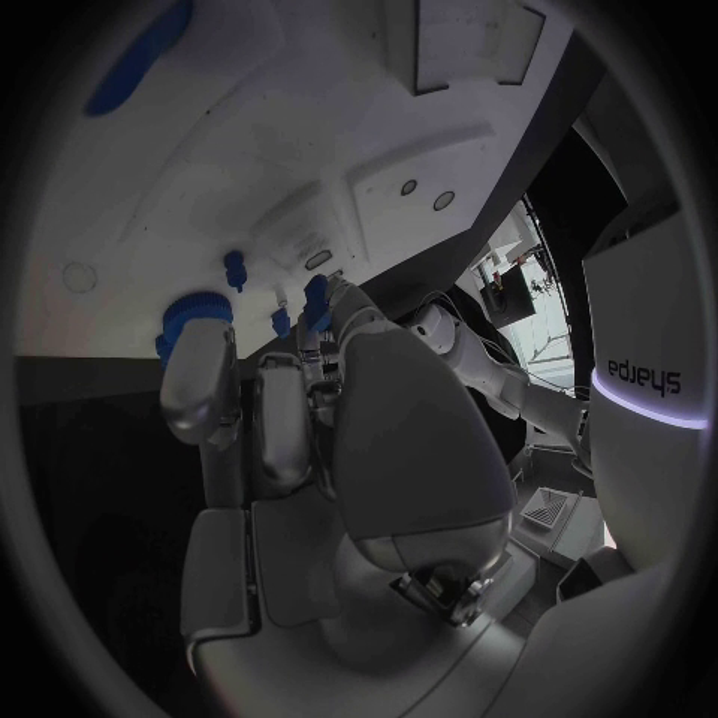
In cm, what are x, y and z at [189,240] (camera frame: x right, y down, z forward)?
(-9.3, -5.3, 8.2)

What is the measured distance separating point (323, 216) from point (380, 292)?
236mm

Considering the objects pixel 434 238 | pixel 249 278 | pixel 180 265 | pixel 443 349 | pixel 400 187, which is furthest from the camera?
pixel 443 349

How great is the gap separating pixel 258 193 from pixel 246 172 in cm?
1.4

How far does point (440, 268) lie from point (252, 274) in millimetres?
355

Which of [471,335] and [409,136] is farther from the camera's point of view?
[471,335]

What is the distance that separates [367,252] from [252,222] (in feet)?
0.379

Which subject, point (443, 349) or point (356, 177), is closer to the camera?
point (356, 177)

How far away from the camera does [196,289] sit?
0.117 metres

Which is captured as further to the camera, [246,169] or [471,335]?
[471,335]

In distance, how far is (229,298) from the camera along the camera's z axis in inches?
5.95

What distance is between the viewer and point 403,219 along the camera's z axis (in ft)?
0.518

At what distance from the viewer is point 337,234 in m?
0.142

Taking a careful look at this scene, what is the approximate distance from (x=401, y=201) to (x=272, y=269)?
0.111m

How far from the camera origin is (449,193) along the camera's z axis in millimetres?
141

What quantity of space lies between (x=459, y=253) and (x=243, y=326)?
376 millimetres

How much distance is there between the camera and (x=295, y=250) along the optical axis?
5.28 inches

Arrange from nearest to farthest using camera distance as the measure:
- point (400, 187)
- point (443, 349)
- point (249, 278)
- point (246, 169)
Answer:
point (246, 169), point (400, 187), point (249, 278), point (443, 349)

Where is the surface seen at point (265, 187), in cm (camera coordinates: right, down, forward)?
(-4.7, -7.2, 8.5)

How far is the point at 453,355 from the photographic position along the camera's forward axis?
1.316ft

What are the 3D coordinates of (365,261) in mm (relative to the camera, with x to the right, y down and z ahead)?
(12, -84, 207)

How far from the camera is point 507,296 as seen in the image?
1.292m

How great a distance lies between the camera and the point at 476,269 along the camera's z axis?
4.723 feet
